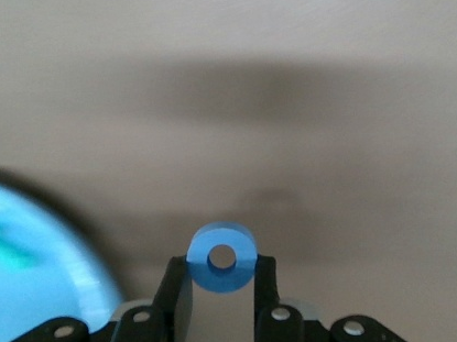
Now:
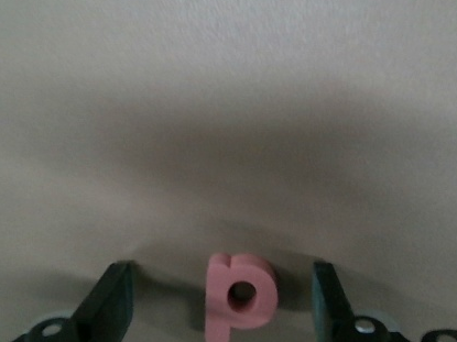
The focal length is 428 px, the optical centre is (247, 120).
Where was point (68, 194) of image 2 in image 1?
out of view
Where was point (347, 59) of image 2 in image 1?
out of view
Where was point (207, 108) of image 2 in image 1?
out of view
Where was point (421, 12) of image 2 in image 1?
out of view
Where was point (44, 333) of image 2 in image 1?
on the gripper
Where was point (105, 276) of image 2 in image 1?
on the gripper
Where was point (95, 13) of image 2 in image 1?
out of view
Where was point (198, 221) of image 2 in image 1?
out of view
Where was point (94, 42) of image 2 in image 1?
out of view
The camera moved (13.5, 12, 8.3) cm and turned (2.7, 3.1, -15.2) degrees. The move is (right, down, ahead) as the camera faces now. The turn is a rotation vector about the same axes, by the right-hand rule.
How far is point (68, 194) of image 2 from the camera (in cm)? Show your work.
In image 1: out of view, so can't triangulate
Estimated depth ≈ 15.3 cm
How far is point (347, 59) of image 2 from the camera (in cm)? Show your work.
In image 1: out of view, so can't triangulate
Estimated depth ≈ 14.2 cm
